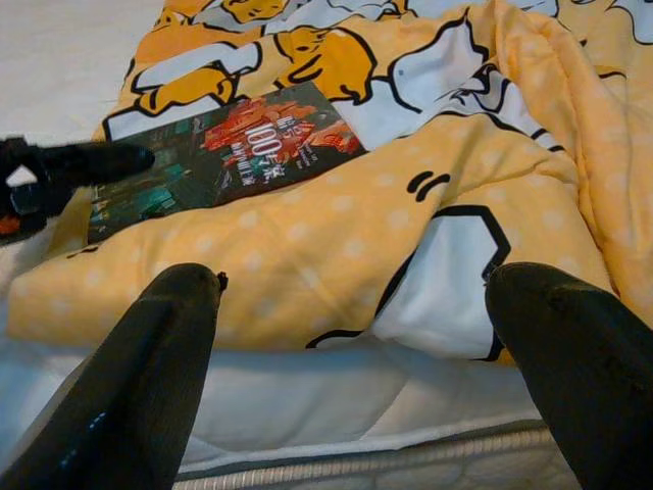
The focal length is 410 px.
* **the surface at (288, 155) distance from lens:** 30 cm.
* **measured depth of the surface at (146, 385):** 6 cm.
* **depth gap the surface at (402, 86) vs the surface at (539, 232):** 14 cm.
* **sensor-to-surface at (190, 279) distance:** 9 cm.
